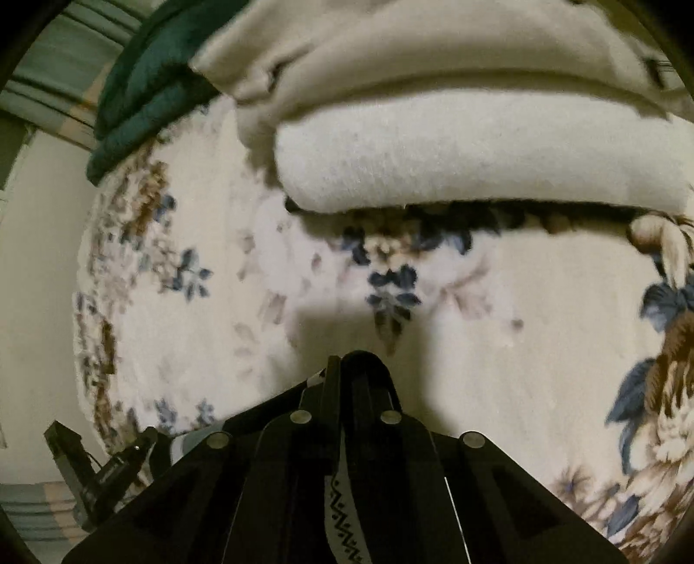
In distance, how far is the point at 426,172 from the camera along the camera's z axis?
0.12m

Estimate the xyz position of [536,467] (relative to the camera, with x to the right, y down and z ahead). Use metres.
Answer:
(0.132, 0.117, 0.117)

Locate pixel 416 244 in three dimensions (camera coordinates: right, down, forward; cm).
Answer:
(4.9, -3.4, 17.5)

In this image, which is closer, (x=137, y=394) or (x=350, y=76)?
(x=350, y=76)

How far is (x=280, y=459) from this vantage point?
0.199 ft

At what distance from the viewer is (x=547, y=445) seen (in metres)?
0.12

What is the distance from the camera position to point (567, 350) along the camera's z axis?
124 millimetres

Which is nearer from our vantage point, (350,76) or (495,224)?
(350,76)

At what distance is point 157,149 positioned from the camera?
0.39m

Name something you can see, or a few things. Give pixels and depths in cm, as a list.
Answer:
- folded cream blanket [456,165]: 11.1 cm

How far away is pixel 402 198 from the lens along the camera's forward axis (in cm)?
13.6

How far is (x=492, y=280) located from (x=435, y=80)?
0.12 meters

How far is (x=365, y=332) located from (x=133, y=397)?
39.3 centimetres

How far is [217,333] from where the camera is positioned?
0.767 ft

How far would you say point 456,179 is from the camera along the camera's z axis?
115mm

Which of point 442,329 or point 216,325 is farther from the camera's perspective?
point 216,325

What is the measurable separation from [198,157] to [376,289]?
0.31m

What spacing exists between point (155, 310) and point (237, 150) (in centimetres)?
22.6
